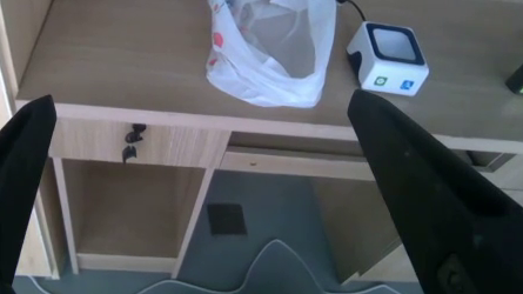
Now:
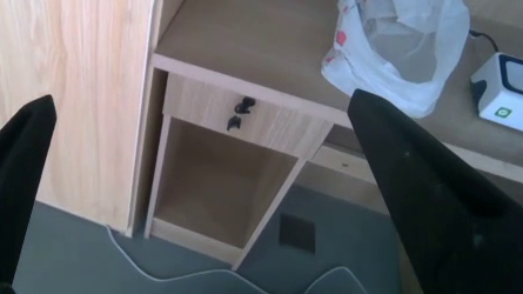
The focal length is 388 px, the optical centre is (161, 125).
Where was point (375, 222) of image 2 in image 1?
[294, 187]
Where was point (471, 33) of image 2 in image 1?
[338, 1]
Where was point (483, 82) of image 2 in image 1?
[358, 54]
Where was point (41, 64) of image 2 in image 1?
out of view
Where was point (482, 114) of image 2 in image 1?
[363, 86]
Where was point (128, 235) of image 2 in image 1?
[55, 277]
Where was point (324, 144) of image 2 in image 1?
[228, 149]
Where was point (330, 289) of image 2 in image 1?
[268, 267]
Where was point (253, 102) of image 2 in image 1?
[143, 128]
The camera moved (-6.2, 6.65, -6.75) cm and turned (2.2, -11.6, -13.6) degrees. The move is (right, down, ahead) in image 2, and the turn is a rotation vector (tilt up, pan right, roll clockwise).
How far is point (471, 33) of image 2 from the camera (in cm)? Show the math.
Match in image 1: (338, 1)
Lens distortion: small
Without the rotation = (338, 1) rotated by (-2.2, 11.6, 13.6) degrees = (468, 62)
Parallax in y = 62 − 33 = 29 px
Pixels from centre = 62 − 125 = -63 px
Depth = (focal length × move down − pixels from centre × move ahead) ÷ parallax = (388 × 6.65 − (-63) × (-6.75)) ÷ 29 = (2580.2 − 425.25) ÷ 29 = 2154.95 ÷ 29 = 74.3 cm
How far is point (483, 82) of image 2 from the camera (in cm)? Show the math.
Match in image 1: (358, 54)
Lens distortion: small
Without the rotation = (358, 54) rotated by (-2.2, 11.6, 13.6) degrees = (480, 125)
Parallax in y = 125 − 82 = 43 px
Pixels from centre = 125 − 125 = 0 px
Depth = (focal length × move down − pixels from centre × move ahead) ÷ parallax = (388 × 6.65 − 0 × (-6.75)) ÷ 43 = (2580.2 − 0) ÷ 43 = 2580.2 ÷ 43 = 60.0 cm
